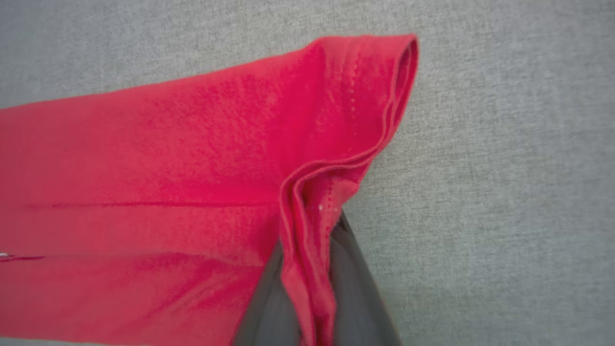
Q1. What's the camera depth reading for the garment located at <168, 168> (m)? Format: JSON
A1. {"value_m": 0.112}

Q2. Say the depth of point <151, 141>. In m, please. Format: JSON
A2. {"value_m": 0.114}

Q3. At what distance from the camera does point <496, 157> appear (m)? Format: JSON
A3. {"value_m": 0.102}

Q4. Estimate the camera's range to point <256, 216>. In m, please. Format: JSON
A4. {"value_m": 0.104}

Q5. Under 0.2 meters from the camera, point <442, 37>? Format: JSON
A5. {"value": true}

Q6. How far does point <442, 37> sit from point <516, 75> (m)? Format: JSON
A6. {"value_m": 0.037}

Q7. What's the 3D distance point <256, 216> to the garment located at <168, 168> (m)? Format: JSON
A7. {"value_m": 0.050}

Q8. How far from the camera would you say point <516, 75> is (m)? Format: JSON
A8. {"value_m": 0.101}

